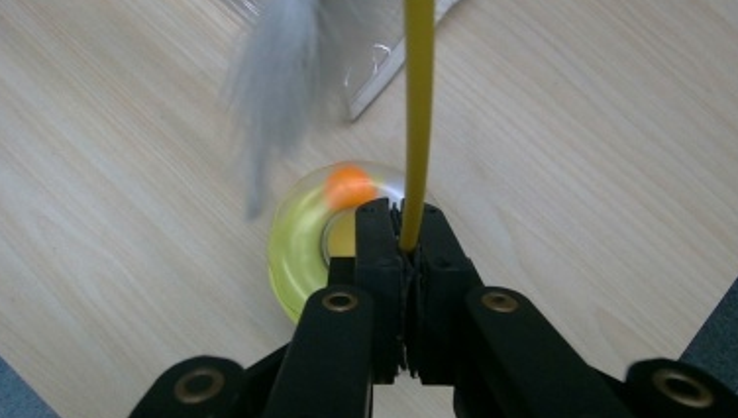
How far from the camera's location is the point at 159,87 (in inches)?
10.28

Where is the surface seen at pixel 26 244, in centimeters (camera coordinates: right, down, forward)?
(-19.8, 2.1, 24.0)

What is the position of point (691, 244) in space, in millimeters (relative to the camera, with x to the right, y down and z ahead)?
(208, 23, 278)

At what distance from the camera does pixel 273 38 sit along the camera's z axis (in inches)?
10.71

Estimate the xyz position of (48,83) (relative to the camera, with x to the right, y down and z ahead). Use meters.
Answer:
(-0.197, -0.077, 0.255)

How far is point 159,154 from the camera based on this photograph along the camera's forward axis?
25.5 cm

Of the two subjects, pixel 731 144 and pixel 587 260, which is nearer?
pixel 587 260

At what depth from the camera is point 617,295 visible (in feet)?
0.878

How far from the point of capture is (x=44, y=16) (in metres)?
0.261

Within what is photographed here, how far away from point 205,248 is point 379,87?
145 millimetres

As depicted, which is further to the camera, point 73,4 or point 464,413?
point 73,4

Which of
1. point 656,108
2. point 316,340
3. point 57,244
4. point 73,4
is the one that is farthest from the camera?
point 656,108

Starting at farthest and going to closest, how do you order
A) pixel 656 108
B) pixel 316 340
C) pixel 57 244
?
pixel 656 108, pixel 57 244, pixel 316 340

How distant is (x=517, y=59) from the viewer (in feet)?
0.941

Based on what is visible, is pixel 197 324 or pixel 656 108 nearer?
pixel 197 324

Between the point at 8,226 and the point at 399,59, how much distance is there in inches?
9.98

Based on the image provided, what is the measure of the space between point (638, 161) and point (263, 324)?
261 mm

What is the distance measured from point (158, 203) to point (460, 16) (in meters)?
0.229

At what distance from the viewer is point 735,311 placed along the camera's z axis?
94.8cm

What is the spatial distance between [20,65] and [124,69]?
6.2cm

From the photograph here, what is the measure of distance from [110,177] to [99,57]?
78 millimetres

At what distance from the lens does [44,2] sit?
262 millimetres

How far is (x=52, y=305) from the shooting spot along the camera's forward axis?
0.237 m
